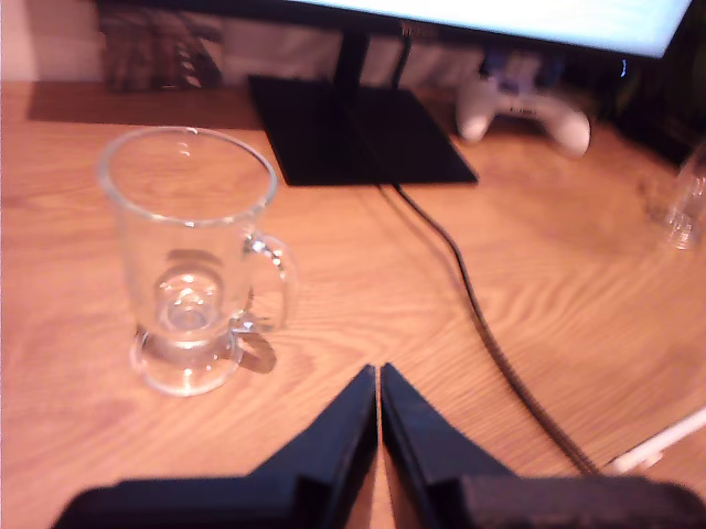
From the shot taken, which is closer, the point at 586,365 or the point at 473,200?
the point at 586,365

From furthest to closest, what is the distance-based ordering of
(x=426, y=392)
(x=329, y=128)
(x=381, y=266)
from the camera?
(x=329, y=128), (x=381, y=266), (x=426, y=392)

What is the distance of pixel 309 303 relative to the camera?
306 millimetres

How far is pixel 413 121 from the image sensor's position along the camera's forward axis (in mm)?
521

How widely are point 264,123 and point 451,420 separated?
12.20 inches

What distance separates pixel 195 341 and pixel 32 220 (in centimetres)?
15.1

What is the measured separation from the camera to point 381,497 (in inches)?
8.93

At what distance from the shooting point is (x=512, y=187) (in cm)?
47.8

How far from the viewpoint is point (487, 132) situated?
21.95 inches

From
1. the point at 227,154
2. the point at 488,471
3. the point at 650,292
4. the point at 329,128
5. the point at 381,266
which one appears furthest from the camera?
the point at 329,128

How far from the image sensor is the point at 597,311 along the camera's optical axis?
1.203ft

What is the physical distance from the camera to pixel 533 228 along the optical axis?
0.43 m

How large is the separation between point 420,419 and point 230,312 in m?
0.14

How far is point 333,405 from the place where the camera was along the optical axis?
107mm

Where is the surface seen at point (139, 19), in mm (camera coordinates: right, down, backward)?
(-185, -210, -411)

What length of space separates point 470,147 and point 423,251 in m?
0.20

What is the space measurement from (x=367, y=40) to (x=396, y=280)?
25.8cm

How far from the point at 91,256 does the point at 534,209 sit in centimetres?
35.8

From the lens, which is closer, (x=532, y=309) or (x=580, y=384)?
(x=580, y=384)

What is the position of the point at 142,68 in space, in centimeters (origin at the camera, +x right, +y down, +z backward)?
(-19.3, -17.9, -43.6)

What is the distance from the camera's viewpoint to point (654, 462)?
0.28 meters

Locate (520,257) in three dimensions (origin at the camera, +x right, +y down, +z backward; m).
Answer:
(0.122, -0.014, -0.395)

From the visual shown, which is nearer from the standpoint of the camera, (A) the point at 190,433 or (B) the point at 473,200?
(A) the point at 190,433
